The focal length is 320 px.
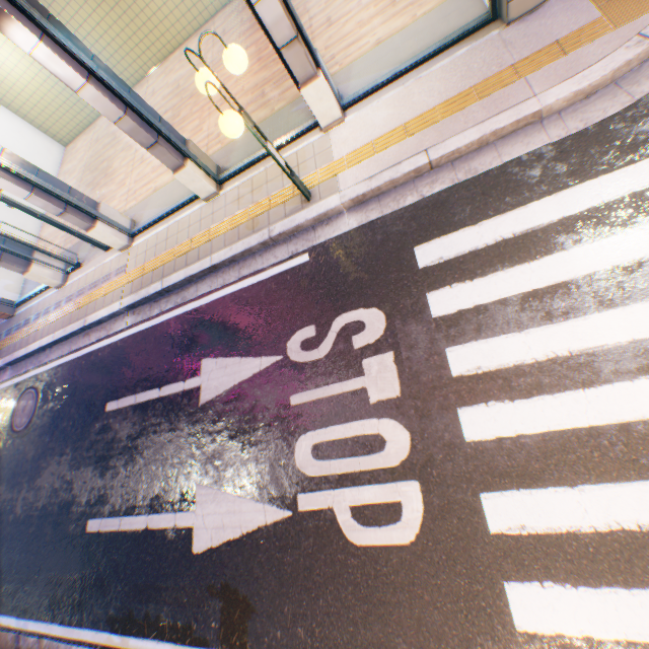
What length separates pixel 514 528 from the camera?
303cm

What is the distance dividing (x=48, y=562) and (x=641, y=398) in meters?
9.41

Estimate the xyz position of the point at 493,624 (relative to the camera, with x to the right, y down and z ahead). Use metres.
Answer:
(1.51, 2.67, 2.90)

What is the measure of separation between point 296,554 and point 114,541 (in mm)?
3629

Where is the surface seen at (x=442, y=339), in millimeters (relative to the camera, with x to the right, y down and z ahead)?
(1414, 176, 3883)

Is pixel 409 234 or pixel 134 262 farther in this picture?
pixel 134 262

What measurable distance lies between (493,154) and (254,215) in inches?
155

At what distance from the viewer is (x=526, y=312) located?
3.54 m

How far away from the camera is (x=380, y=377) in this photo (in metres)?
4.10

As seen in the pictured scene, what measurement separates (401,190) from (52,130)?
14.9 metres

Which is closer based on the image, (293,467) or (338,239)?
(293,467)

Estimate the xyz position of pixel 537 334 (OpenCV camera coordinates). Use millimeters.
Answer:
(2255, 102, 3428)

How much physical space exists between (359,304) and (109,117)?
4994mm

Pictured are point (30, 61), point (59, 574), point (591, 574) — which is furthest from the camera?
point (30, 61)

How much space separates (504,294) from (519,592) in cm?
286

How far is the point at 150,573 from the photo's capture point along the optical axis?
487cm

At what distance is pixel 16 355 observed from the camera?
362 inches

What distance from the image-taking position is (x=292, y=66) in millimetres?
4801

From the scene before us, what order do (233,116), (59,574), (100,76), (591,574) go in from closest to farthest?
(591,574)
(233,116)
(100,76)
(59,574)

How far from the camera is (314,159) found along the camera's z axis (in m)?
5.68

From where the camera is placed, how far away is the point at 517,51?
4379mm

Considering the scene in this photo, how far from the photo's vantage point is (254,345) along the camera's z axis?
5297mm

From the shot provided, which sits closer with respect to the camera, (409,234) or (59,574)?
(409,234)
